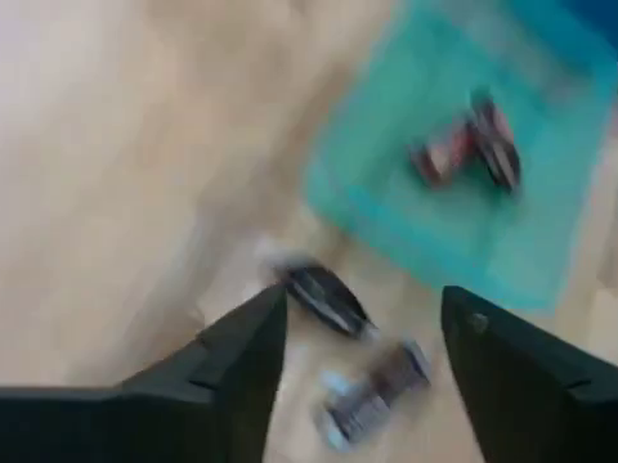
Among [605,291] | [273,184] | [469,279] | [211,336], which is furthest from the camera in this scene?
[605,291]

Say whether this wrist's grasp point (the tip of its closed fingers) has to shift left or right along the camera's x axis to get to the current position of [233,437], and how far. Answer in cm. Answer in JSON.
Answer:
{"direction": "left", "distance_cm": 2.7}

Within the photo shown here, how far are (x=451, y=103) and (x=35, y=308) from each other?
34.1 centimetres

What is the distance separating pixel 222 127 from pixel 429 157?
0.154 metres

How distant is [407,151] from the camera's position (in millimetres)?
336

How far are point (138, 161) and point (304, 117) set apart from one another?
0.121 meters

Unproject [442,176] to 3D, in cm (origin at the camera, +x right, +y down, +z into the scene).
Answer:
(10.3, -4.2, 31.8)

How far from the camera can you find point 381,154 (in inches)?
12.89

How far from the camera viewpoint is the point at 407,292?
30.6cm

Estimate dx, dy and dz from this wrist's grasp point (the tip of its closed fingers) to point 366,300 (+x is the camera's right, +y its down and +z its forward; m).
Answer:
(0.025, 0.029, 0.187)

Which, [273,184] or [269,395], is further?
[273,184]

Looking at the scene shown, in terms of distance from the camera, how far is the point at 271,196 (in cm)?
29.4

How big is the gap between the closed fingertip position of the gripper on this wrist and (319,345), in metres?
0.177

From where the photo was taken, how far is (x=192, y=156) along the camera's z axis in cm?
28.4

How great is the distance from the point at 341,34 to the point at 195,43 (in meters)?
0.120

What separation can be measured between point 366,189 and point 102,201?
0.587 ft

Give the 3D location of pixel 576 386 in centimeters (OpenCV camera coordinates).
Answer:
(3.9, 2.2, 5.8)

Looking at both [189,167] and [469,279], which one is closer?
[189,167]

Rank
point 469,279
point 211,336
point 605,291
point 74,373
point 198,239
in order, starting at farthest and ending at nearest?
point 605,291 → point 469,279 → point 198,239 → point 74,373 → point 211,336

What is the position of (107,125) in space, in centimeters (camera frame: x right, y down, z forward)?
(-12.8, -6.8, 27.3)

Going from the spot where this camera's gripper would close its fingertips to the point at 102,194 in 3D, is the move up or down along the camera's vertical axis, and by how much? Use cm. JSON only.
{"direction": "up", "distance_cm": 4.3}

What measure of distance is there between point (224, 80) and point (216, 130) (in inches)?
1.58

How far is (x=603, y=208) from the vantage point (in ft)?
1.275

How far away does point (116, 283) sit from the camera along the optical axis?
253 mm

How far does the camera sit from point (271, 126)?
306 mm

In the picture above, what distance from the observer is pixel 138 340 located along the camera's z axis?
0.818 feet

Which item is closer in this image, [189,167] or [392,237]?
[189,167]
